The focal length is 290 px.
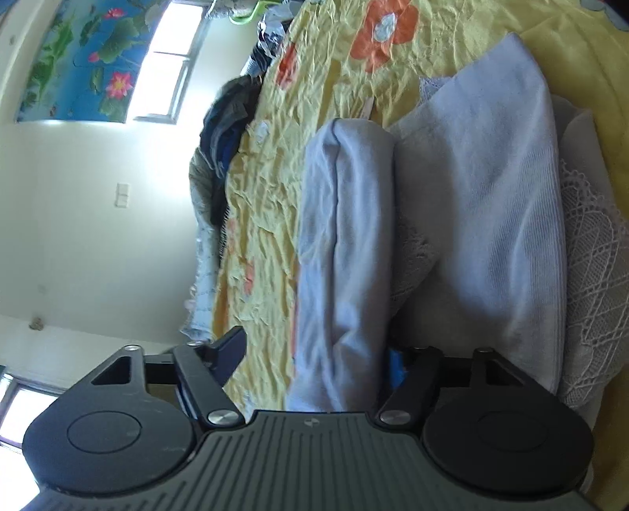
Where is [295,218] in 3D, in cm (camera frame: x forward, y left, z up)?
(34.2, 1.7, 5.4)

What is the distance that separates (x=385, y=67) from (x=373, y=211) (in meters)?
0.150

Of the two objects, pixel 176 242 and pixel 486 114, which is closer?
pixel 486 114

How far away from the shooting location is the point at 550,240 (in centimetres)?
7.7

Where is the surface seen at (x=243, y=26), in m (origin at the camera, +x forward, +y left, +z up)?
(1.676, 0.515, 1.847)

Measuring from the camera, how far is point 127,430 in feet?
0.150

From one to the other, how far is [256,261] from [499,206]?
41.0cm

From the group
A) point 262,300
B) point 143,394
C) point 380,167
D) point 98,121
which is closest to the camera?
point 143,394

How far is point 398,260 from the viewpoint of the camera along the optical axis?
0.128 m

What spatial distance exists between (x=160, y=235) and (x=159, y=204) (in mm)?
235

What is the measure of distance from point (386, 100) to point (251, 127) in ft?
1.776

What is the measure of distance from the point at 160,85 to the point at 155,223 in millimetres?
1065

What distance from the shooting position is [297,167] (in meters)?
0.347

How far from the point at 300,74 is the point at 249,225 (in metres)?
0.295

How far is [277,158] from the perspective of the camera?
0.403 metres

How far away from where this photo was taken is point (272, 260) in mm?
403

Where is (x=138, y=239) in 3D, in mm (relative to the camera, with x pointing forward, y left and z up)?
(1962, 1314, 186)

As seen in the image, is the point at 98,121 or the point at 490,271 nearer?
the point at 490,271

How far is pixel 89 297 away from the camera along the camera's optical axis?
1899 mm

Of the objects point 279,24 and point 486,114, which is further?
point 279,24

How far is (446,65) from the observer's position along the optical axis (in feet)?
0.435

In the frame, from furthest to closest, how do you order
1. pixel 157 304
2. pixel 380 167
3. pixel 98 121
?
pixel 157 304 > pixel 98 121 > pixel 380 167

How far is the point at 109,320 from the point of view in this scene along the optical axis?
2020 mm
